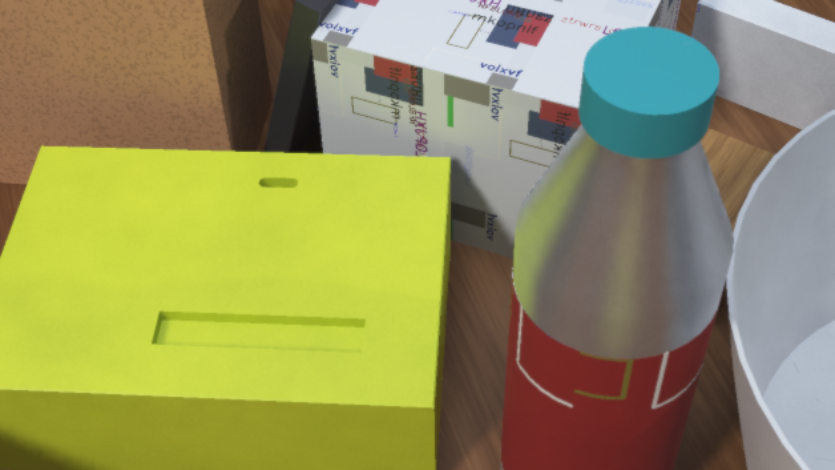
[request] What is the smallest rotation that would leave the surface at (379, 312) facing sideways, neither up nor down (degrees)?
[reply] About 90°
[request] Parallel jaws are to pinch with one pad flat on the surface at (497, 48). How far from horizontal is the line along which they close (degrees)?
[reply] About 90°
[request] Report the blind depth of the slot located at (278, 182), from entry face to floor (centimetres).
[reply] About 0.5 centimeters
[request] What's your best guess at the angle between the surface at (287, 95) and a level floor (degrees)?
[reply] About 90°
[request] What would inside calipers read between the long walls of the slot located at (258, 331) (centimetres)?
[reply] About 1.4 centimeters
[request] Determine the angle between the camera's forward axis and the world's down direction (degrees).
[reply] About 42°
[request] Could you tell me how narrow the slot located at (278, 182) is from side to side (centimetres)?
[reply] About 0.5 centimeters
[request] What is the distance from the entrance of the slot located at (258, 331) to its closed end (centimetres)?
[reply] About 0.5 centimeters
